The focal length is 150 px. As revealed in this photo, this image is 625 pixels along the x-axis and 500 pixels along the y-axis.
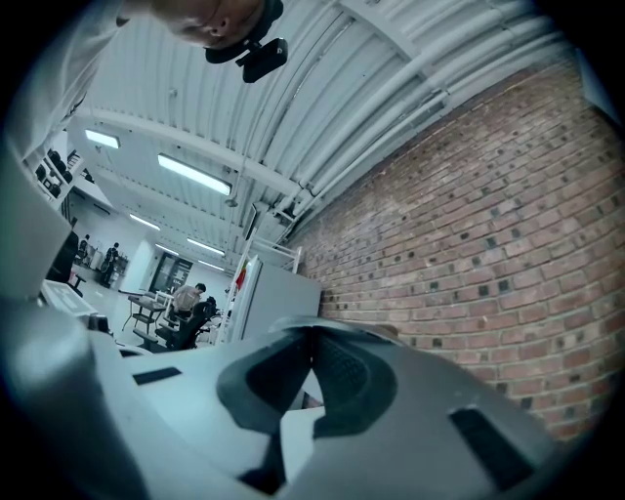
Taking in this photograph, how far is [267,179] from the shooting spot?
174.2 centimetres

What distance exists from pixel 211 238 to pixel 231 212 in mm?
2051

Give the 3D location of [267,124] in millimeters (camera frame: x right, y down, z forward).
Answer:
(-500, -1375, 1275)

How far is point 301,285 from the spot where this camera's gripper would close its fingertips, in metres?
0.945

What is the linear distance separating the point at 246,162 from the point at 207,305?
175.2cm

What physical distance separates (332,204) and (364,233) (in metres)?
0.779

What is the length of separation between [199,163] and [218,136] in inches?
26.37

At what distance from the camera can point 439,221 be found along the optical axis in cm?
58.5

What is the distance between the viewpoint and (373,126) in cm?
90.5

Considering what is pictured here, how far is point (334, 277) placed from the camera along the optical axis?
3.759 feet

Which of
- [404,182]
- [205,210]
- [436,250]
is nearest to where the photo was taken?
[436,250]

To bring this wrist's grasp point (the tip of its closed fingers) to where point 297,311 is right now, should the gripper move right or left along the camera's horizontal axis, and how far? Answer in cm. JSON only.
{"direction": "left", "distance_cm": 10.0}

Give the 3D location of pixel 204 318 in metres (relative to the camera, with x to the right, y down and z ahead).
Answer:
(-1.105, 0.698, 1.221)

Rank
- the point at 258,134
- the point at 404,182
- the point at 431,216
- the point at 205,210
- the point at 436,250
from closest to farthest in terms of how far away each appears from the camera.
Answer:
1. the point at 436,250
2. the point at 431,216
3. the point at 404,182
4. the point at 258,134
5. the point at 205,210

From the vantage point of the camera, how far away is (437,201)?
61.6 centimetres

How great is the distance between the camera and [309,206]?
1.781 metres

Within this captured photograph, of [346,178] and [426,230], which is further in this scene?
[346,178]

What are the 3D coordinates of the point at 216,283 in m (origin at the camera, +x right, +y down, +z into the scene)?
(-3.633, 1.250, 4.880)

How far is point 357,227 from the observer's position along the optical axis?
1126mm

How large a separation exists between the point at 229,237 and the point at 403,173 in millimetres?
3877

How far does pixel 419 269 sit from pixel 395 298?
184 millimetres

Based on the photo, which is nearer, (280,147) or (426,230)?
(426,230)

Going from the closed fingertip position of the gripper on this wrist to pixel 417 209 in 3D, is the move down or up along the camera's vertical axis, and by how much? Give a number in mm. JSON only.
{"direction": "up", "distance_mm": 286}

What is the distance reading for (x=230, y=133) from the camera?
4.458 feet

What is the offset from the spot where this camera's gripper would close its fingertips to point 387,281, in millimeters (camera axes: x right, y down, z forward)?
(410, 117, 633)

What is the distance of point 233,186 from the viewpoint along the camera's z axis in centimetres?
210.1

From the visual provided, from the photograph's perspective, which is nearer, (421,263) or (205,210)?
(421,263)
